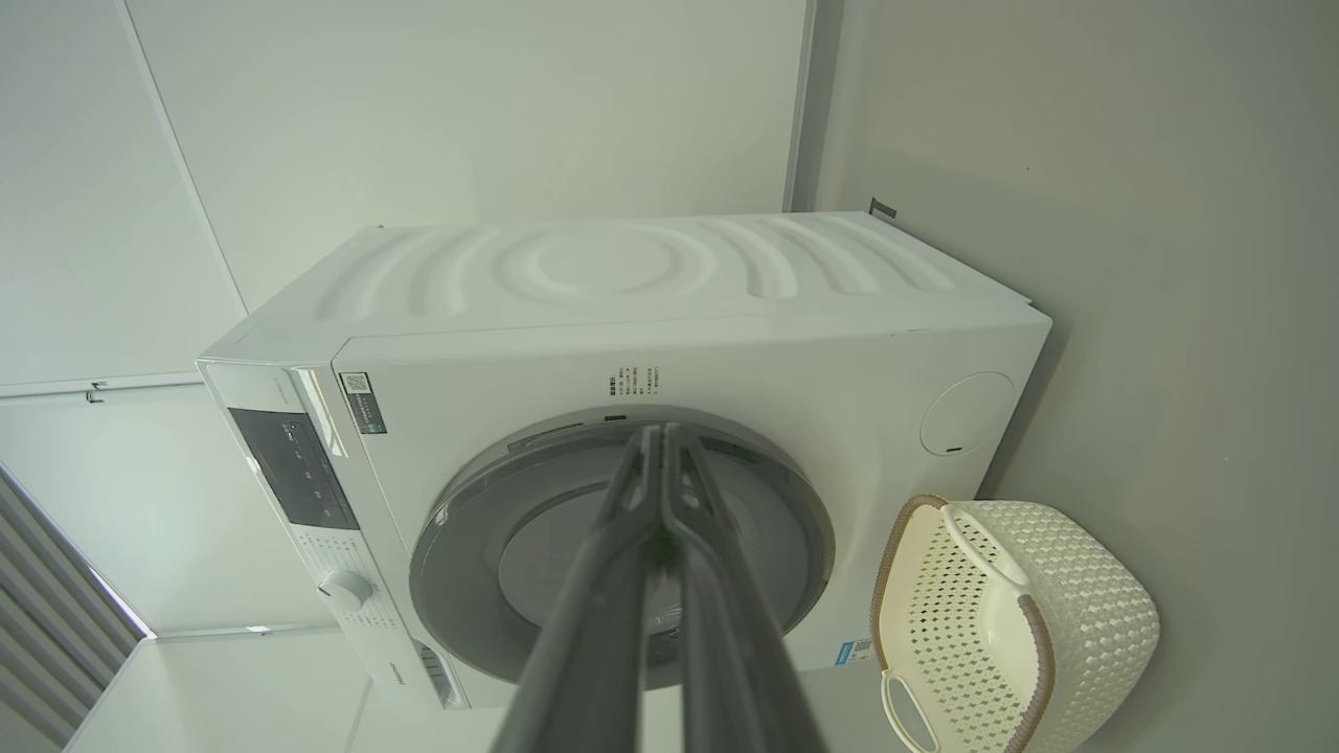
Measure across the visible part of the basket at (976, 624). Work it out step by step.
Physical span ≈ 30.1 cm
Endpoints: (871, 624), (1158, 624)
Apparent span = 1158 - 871 = 287 px
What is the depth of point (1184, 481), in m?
0.403
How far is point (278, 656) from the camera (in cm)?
135.9
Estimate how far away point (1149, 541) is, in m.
0.434
